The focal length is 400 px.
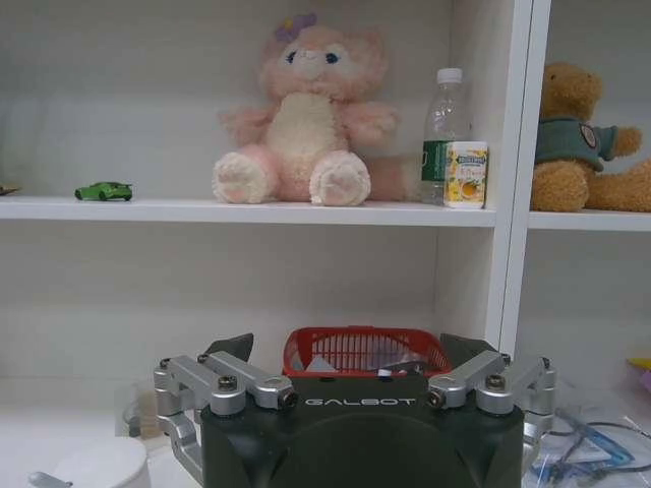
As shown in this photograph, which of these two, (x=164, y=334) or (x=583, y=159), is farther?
(x=164, y=334)

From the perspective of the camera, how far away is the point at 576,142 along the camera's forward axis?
0.552 meters

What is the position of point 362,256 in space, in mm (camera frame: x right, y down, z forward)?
(63, 12, 713)

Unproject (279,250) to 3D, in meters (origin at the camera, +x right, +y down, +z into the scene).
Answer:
(-0.085, 0.001, 0.712)

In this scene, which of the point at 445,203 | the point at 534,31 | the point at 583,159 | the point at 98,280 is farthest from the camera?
the point at 98,280

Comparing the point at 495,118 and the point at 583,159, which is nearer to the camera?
the point at 495,118

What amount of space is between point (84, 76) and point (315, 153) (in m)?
0.437

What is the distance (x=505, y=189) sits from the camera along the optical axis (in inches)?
17.82

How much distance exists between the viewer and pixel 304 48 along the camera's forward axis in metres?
0.544

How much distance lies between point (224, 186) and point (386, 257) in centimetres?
33.2

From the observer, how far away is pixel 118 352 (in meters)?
0.748

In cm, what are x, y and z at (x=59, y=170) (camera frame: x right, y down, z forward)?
(-46.3, -13.8, 68.9)

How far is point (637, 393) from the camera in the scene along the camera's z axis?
73.9 cm

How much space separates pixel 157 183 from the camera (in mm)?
692

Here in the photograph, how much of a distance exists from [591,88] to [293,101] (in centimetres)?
41.2

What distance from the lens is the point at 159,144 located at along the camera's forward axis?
2.232 feet

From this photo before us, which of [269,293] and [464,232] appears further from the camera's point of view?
[269,293]

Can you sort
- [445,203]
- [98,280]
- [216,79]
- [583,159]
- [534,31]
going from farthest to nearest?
[98,280] → [216,79] → [583,159] → [445,203] → [534,31]

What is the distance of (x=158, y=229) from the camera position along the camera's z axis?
70.6 centimetres

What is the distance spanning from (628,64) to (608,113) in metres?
0.079

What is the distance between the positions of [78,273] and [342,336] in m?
0.490

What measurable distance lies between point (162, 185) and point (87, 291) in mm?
243

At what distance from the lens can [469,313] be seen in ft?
1.770
